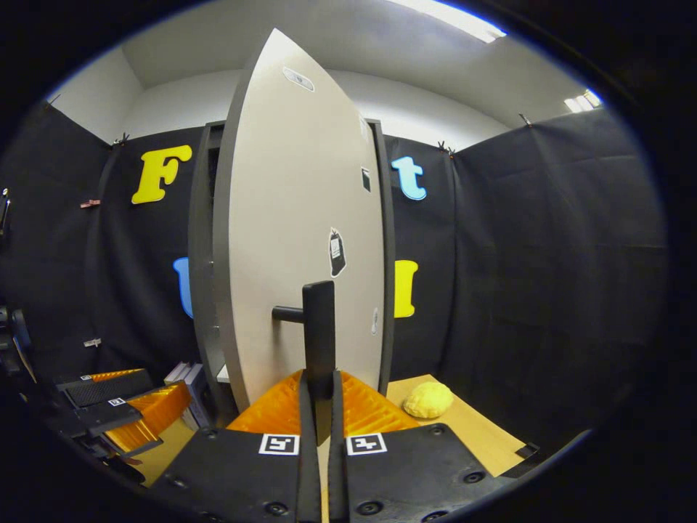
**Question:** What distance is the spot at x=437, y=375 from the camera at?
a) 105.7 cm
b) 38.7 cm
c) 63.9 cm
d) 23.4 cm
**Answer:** a)

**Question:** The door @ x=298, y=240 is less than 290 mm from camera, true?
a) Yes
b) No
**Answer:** a)

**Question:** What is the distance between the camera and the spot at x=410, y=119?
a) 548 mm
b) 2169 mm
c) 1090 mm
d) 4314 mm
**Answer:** c)

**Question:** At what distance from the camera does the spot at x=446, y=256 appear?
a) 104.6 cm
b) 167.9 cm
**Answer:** a)

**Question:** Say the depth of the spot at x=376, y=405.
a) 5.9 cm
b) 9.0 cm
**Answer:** b)

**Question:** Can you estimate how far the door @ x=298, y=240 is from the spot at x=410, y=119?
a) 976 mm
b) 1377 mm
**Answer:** b)

